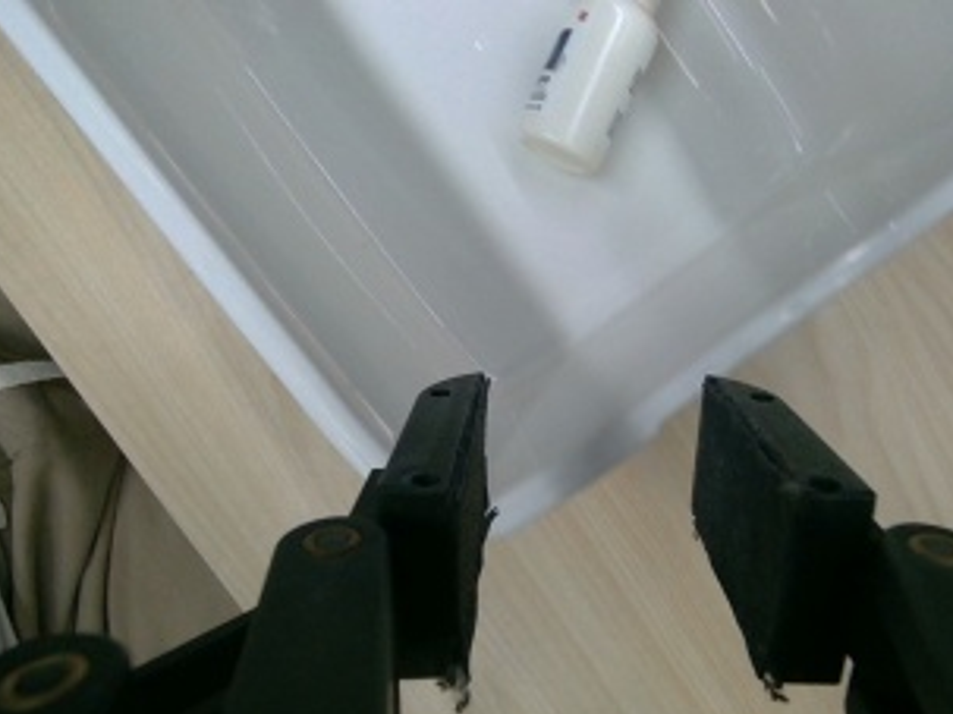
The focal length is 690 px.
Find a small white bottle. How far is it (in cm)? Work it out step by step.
Location: (605, 42)
Edge pixels: (551, 56), (631, 94)
Size in pixels = sqrt((631 - 551)^2 + (94 - 56)^2) = 89 px
Real size: about 3.1 cm
Depth = focal length * real size / size in pixels = 690 * 3.1 / 89 = 24.0 cm
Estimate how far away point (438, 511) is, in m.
0.076
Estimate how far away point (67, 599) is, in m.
0.362
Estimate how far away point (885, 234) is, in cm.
13.6
